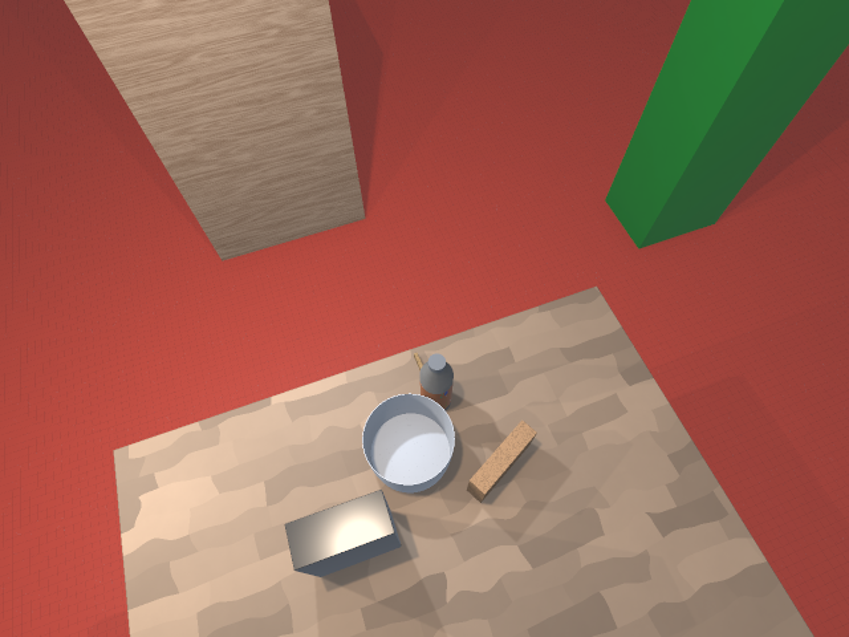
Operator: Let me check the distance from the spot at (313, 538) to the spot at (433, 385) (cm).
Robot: 31
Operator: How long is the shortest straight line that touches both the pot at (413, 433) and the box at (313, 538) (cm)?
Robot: 3
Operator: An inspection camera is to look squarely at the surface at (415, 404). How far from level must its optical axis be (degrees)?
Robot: 3
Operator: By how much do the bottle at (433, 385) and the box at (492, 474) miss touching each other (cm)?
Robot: 13
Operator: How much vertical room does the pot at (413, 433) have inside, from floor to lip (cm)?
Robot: 9
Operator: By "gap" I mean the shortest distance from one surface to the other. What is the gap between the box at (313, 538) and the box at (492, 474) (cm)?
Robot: 14
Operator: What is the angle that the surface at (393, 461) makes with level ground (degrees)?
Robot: 0
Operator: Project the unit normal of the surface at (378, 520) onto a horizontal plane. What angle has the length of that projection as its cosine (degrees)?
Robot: 90
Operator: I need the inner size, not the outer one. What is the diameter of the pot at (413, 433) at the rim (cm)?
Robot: 16
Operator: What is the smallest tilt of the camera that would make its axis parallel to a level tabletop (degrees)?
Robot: 62
